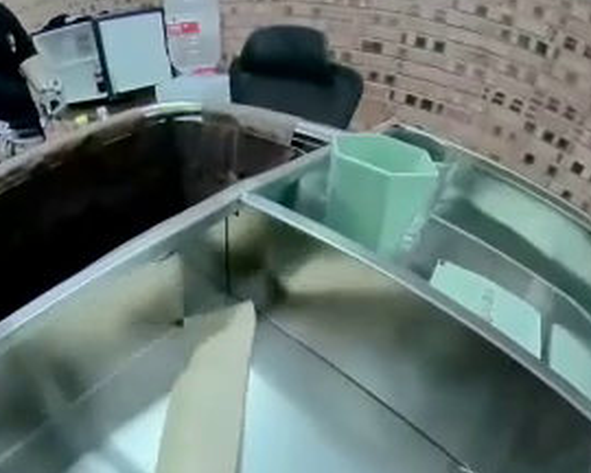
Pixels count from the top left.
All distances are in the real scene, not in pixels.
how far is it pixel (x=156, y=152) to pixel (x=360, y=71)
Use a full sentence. Pixel (x=360, y=71) lies at a distance from pixel (x=156, y=152) of about 1.96 m.
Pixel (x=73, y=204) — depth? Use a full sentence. The distance between the lens and pixel (x=73, y=204) is 0.47 m.
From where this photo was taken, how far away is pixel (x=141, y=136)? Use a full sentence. Pixel (x=141, y=136) lies at roughly 0.55 m from the camera.
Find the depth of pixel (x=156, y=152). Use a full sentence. In this image, the depth of pixel (x=156, y=152) is roughly 0.59 m.
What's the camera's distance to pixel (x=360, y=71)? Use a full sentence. Along the camera's viewing axis, pixel (x=360, y=71) is 2.21 m out.
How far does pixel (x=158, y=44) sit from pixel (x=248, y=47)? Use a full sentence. The segment joining pixel (x=248, y=47) and pixel (x=158, y=44) has a length of 1.36 m.
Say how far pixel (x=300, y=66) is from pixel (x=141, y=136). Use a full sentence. The vector from pixel (x=300, y=66) to pixel (x=141, y=136) has a length of 1.21 m.
